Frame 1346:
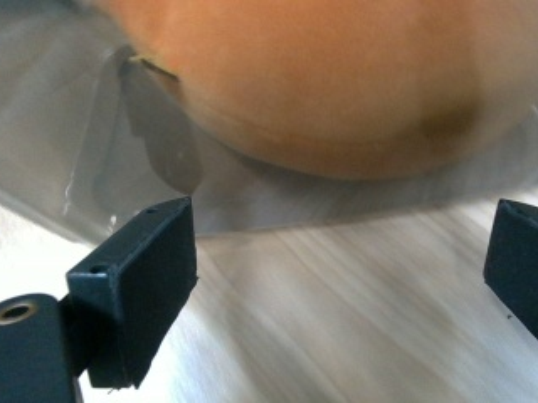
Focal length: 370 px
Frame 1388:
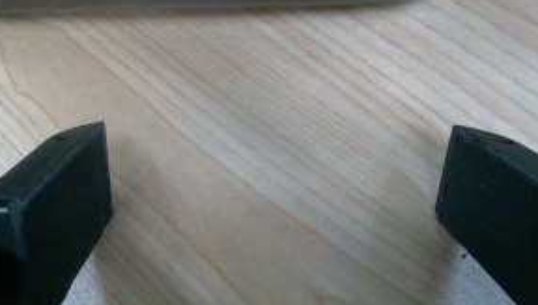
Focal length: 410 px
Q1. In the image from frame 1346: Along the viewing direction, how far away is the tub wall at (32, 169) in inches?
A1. 6.2 inches

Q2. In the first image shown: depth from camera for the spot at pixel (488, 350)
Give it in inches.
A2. 4.0 inches

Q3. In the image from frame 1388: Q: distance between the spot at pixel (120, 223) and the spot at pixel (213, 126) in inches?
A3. 1.4 inches

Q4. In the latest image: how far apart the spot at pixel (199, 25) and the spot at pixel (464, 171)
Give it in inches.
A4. 3.3 inches

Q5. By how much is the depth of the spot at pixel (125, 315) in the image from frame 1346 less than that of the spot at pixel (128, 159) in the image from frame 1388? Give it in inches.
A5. 1.5 inches

